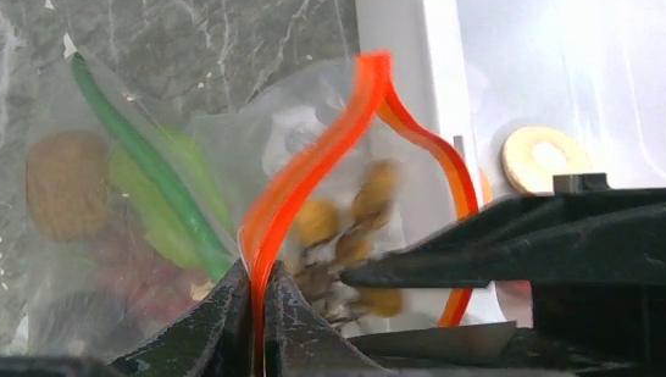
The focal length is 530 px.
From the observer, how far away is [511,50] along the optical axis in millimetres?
513

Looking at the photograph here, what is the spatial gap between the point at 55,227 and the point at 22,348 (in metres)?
0.08

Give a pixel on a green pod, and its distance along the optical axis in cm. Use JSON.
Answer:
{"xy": [156, 171], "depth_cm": 35.5}

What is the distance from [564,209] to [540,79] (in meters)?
0.38

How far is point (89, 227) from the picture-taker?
334 mm

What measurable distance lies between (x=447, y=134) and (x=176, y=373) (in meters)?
0.24

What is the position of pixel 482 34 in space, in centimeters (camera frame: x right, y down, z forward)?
(13.5, -14.1, 50.2)

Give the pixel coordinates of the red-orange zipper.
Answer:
[303, 177]

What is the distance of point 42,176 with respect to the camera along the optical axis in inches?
12.94

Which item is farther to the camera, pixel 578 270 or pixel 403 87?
pixel 403 87

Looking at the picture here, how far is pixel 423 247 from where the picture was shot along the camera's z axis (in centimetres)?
18.7

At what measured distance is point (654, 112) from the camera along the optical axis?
19.79 inches

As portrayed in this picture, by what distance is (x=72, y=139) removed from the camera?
34.0cm

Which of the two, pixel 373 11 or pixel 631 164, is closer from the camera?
pixel 373 11

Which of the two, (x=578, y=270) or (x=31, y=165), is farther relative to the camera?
(x=31, y=165)

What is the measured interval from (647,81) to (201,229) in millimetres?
423

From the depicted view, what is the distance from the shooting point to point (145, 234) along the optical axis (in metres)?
0.35

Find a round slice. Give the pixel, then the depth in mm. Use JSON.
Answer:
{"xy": [544, 159], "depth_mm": 460}

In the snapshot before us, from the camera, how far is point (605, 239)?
0.461 feet

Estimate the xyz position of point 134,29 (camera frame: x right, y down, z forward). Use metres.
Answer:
(-0.144, -0.115, 0.371)
